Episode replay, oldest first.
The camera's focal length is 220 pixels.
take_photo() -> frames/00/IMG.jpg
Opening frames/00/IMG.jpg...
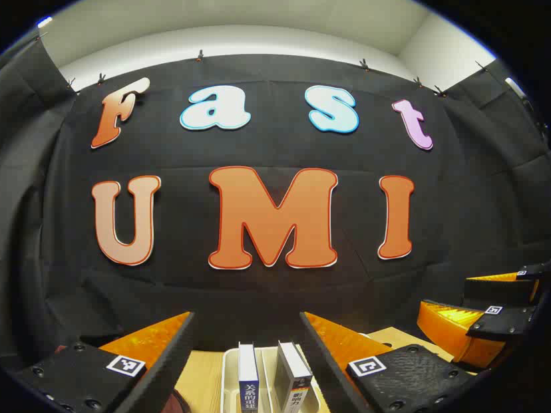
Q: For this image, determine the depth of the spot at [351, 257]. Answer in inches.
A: 25.2 inches
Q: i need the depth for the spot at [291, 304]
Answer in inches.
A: 24.3 inches
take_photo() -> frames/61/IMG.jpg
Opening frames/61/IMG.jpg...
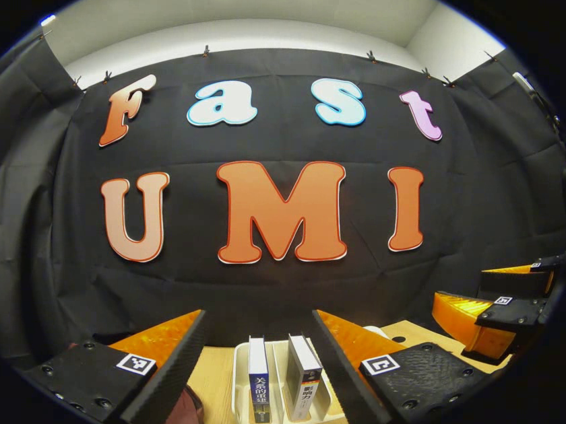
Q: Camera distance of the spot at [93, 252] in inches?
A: 22.1 inches
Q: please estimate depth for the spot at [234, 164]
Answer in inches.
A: 23.5 inches
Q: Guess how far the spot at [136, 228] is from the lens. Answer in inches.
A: 22.9 inches
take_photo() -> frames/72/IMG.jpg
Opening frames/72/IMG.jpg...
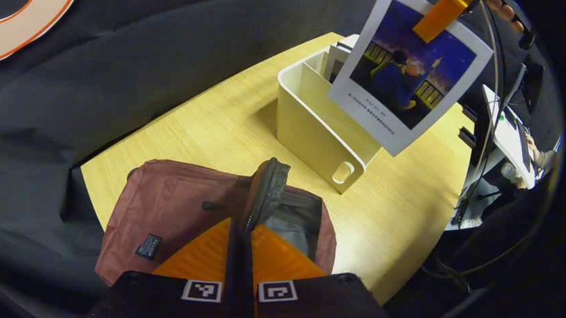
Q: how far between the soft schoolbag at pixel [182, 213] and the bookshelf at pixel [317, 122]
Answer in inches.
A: 11.3 inches
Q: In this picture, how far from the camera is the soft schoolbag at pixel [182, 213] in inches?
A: 12.4 inches
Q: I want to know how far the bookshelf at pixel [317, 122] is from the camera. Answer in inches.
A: 14.5 inches
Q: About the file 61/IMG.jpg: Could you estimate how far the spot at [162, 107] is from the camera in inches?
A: 23.8 inches
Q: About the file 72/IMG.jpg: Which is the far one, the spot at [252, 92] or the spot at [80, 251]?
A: the spot at [252, 92]
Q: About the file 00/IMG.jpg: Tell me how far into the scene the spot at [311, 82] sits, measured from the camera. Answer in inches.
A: 27.8 inches
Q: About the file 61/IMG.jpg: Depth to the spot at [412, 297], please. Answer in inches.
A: 26.7 inches
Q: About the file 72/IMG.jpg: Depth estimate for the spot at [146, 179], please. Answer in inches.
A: 12.5 inches
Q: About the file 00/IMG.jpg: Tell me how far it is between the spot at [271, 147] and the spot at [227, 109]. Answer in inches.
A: 8.7 inches
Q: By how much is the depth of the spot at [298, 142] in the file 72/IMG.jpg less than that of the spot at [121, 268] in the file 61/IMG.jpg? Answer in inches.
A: 4.6 inches
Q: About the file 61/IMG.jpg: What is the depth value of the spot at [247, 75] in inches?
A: 25.5 inches
